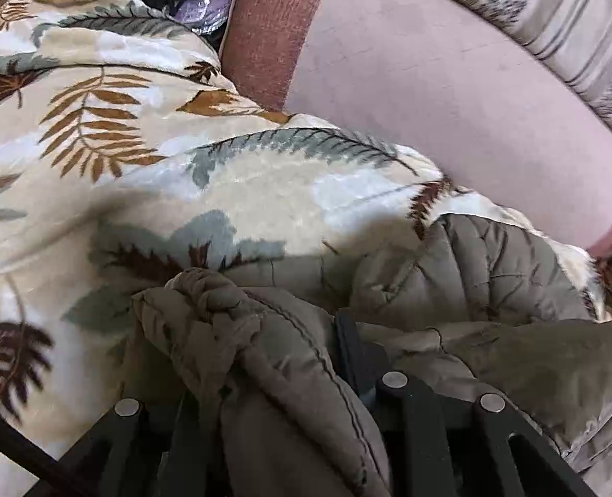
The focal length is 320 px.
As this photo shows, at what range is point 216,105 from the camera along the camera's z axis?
31.2 centimetres

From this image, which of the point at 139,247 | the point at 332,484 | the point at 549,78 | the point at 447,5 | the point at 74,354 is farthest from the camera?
the point at 549,78

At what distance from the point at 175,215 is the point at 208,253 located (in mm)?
43

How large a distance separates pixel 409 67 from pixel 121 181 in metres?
0.312

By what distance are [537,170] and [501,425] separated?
0.444 meters

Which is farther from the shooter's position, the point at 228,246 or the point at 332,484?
the point at 228,246

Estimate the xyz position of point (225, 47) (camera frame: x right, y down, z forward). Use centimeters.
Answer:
(-10.3, -25.5, 34.1)

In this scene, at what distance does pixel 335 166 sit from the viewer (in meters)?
0.328

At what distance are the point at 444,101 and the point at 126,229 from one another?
356mm

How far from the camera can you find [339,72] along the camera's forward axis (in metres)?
0.317

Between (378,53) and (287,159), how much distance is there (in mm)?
158

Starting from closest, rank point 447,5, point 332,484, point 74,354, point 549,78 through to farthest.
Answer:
point 332,484 < point 74,354 < point 447,5 < point 549,78

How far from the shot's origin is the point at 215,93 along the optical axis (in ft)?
1.022

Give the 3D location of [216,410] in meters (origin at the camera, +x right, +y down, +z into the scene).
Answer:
(-0.022, 0.040, 0.070)

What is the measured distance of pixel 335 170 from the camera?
1.069 feet

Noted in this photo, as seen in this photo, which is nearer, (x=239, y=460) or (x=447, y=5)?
(x=239, y=460)

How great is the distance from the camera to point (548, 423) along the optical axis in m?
0.110

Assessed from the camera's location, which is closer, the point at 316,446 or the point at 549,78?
the point at 316,446

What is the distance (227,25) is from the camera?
0.332 m

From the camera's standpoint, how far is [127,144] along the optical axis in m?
0.254

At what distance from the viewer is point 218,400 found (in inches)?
2.82

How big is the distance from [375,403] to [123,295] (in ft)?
0.663

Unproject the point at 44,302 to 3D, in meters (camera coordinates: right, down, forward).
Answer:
(-0.193, 0.042, 0.176)
